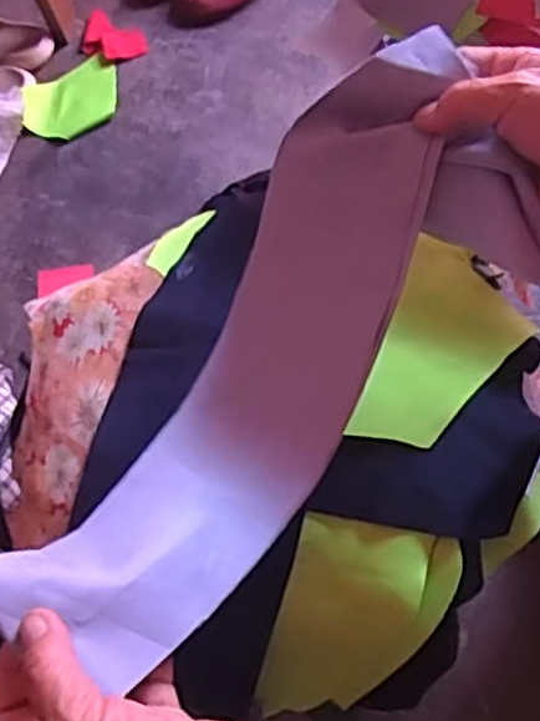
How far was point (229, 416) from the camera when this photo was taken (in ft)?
1.463

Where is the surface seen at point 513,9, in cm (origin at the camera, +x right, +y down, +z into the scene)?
(14.2, -20.5, 47.4)

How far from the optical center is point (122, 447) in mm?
487

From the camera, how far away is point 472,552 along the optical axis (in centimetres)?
48.1

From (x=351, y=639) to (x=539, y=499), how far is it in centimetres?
14.7

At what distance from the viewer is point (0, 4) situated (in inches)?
48.18

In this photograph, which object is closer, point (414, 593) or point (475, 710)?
point (414, 593)

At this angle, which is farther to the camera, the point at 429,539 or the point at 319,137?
the point at 429,539

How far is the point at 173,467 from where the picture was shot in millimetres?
430

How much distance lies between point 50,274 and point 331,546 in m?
0.587

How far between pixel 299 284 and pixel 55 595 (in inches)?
8.10

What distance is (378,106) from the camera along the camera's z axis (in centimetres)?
41.3

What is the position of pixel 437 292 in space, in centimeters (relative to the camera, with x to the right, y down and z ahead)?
(10.5, -4.3, 51.4)

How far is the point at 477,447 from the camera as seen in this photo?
47.7cm

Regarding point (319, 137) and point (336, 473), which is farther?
point (336, 473)

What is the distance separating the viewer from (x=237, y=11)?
111.8 cm

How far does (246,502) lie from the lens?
1.353 ft

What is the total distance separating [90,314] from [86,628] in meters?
0.251

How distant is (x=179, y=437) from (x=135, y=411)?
63mm

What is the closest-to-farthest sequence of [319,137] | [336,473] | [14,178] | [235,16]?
1. [319,137]
2. [336,473]
3. [14,178]
4. [235,16]

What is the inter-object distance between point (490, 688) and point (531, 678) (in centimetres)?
3.6

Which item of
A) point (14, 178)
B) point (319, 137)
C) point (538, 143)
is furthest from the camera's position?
point (14, 178)

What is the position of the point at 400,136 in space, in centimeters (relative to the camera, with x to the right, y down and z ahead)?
(6.5, -11.3, 40.9)
